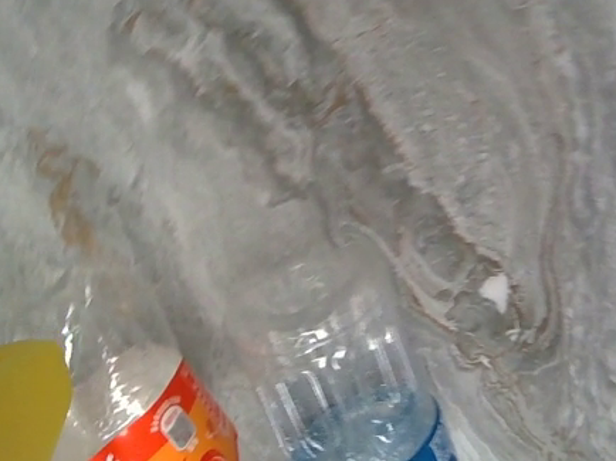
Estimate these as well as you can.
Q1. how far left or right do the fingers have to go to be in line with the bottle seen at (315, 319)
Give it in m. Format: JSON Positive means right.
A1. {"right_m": -0.012}

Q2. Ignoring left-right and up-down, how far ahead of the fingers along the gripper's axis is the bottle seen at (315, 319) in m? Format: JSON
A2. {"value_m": 0.125}

